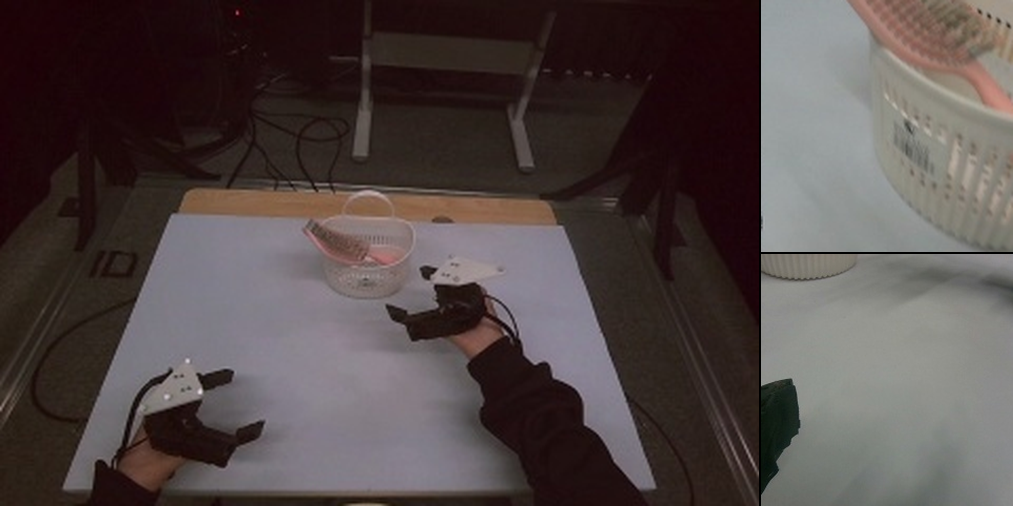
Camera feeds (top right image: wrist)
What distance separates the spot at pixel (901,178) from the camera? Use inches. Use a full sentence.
The estimated depth of the spot at pixel (901,178) from the camera is 8.7 inches.
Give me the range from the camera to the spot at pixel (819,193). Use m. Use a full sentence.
The estimated depth of the spot at pixel (819,193) from the camera is 0.239 metres.
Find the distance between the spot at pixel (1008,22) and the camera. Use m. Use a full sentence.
The spot at pixel (1008,22) appears at a camera distance of 0.244 metres.
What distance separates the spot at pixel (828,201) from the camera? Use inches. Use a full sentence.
The camera is separated from the spot at pixel (828,201) by 9.2 inches.
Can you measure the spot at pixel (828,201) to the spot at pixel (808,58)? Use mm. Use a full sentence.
The segment joining the spot at pixel (828,201) and the spot at pixel (808,58) has a length of 173 millimetres.
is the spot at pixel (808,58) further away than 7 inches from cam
yes
